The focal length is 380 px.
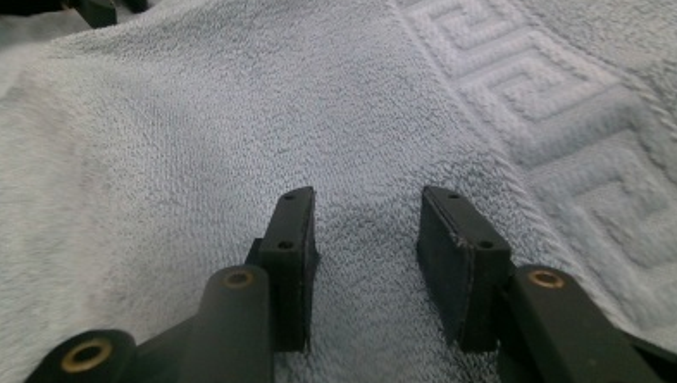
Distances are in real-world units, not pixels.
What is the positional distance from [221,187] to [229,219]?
0.054ft

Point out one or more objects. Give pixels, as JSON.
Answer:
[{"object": "pattern band", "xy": [564, 118]}]

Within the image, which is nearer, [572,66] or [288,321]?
[288,321]

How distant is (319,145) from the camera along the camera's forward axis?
14.0 centimetres

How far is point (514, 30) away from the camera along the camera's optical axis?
0.159 m

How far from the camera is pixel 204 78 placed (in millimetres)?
173

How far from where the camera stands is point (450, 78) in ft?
0.483

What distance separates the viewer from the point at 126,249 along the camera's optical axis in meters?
0.124

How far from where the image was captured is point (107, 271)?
12.0 cm

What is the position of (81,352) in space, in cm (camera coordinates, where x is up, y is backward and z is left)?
(-2.5, -5.6, 3.9)

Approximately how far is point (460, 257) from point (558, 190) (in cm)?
5.7

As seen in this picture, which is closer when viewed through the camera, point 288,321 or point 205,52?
point 288,321

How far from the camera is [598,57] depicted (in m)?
0.147

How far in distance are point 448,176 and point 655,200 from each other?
69mm

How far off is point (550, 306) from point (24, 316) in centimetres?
14.6

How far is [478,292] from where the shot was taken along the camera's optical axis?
0.238 ft

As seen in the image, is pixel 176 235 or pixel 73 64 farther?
pixel 73 64

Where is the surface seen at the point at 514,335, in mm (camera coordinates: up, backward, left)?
(-26, -68, -32)
